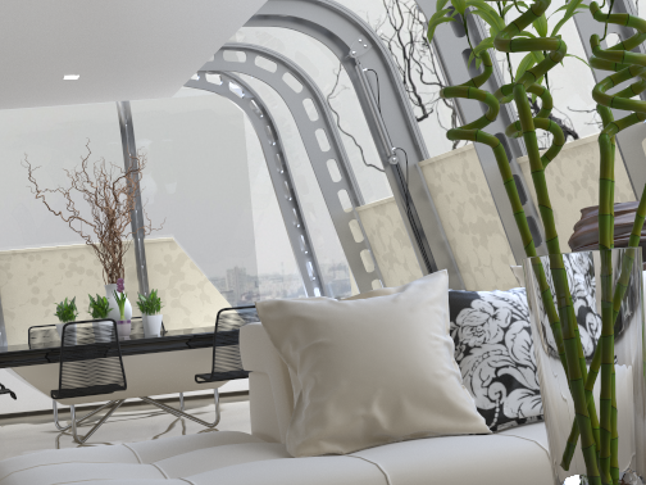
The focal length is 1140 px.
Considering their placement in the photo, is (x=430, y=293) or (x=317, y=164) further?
(x=317, y=164)

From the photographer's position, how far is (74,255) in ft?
39.2

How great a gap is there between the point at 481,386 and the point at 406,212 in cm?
574

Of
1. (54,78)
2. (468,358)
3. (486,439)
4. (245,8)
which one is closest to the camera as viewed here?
(486,439)

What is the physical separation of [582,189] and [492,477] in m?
4.40

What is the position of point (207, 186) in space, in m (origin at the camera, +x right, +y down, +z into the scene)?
(-1.22, -0.58, 12.02)

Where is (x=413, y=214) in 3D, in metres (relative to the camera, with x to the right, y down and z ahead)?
(0.72, -0.22, 9.03)

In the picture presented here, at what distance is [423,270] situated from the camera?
9024 millimetres

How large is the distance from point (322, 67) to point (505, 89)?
8086 mm

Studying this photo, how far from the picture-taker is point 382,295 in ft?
11.4

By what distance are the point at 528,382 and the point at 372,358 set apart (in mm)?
477

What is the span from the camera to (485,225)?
8321 millimetres

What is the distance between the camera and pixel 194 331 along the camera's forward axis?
28.4ft

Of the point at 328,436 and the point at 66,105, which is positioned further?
the point at 66,105

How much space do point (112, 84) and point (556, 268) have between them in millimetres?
8325

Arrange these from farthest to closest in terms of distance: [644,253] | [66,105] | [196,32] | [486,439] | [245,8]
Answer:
1. [66,105]
2. [196,32]
3. [245,8]
4. [644,253]
5. [486,439]

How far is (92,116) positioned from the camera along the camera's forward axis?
11.6 m

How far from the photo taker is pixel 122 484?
281 centimetres

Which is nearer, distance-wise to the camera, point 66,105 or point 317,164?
point 317,164

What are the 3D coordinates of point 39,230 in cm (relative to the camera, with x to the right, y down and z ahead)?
(-296, -12, 1194)

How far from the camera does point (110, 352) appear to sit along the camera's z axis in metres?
7.70

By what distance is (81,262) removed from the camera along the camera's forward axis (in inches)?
472

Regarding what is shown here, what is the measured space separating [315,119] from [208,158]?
164 centimetres
